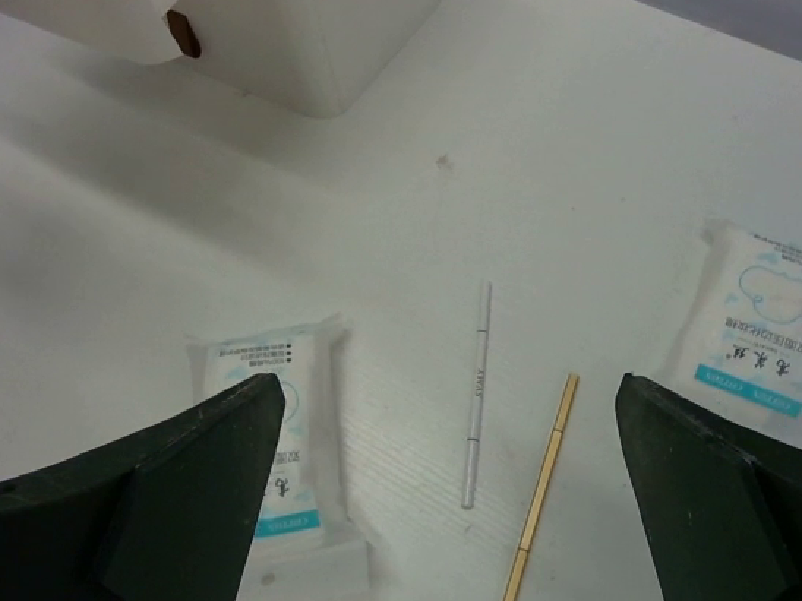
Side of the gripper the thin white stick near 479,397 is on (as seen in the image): right
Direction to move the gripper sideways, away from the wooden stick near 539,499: left.
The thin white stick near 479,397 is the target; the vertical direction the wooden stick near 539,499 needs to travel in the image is up.
